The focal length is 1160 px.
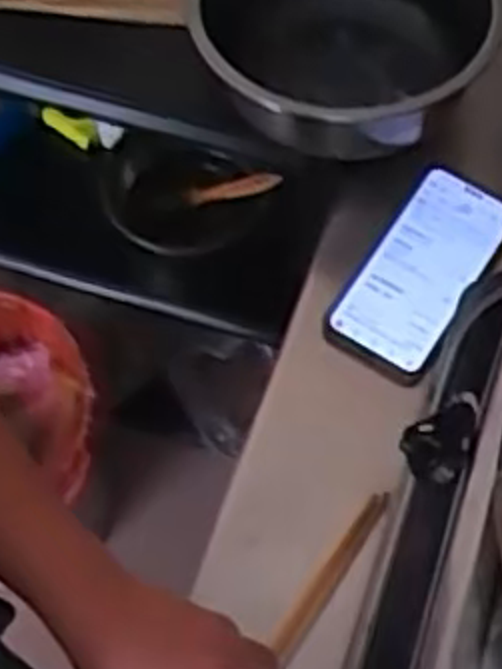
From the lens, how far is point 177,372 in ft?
4.926

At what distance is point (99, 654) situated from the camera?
25.44 inches

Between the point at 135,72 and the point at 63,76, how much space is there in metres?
0.064

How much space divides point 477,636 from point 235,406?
0.847 m

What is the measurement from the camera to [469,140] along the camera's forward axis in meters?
0.947

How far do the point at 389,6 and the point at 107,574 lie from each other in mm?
536

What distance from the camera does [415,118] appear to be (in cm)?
83.7

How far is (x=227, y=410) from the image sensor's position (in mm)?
1496

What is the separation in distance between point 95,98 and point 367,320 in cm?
30.2

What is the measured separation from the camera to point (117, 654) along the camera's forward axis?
646mm

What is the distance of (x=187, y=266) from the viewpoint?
3.940 feet

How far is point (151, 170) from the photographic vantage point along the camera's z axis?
1286 millimetres

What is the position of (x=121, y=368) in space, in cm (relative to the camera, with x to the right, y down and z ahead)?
(-17.0, 4.6, 153.6)

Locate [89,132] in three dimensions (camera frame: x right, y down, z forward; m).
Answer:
(-0.176, -0.219, 1.299)

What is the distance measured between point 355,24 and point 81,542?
530mm

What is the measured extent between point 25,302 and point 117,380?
0.211m

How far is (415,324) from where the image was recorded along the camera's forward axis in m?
0.839

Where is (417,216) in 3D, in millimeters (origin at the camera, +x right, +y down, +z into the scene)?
(126, -89, 882)
